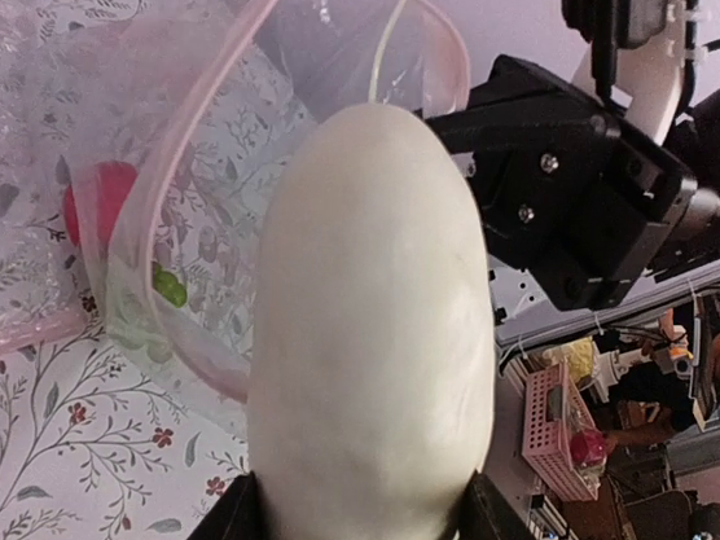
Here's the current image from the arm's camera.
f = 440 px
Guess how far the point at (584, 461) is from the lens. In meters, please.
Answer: approximately 0.668 meters
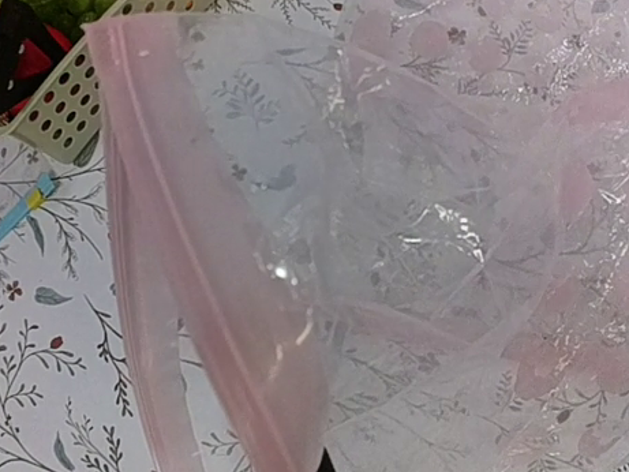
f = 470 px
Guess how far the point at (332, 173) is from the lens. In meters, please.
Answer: approximately 0.297 meters
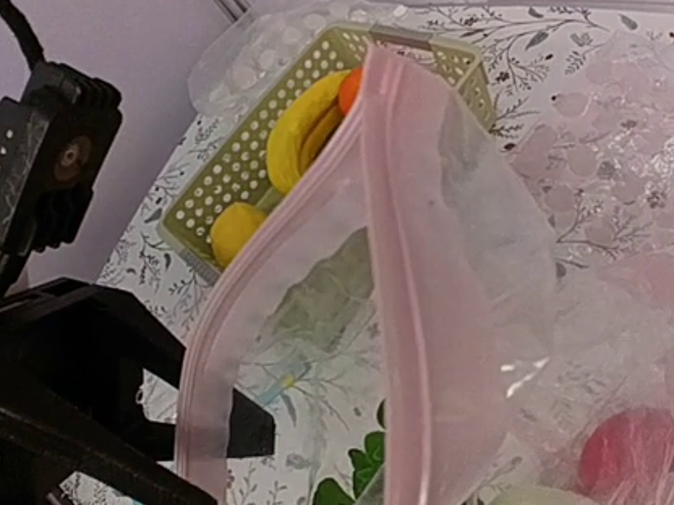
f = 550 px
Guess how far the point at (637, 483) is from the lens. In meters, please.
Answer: approximately 0.265 meters
